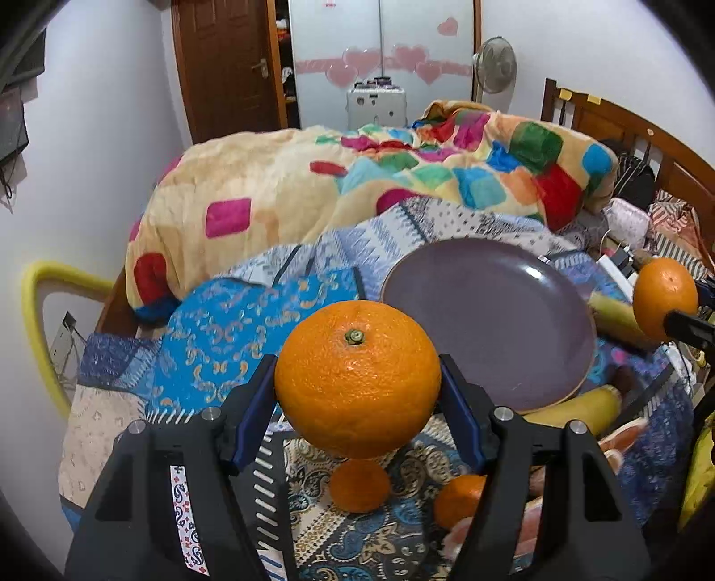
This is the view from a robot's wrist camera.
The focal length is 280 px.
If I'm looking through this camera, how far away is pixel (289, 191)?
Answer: Its depth is about 18.4 inches.
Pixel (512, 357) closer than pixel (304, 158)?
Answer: yes
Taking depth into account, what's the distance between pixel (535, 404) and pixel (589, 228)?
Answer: Around 27.5 inches.
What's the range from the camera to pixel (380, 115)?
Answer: I'd estimate 55.4 inches.
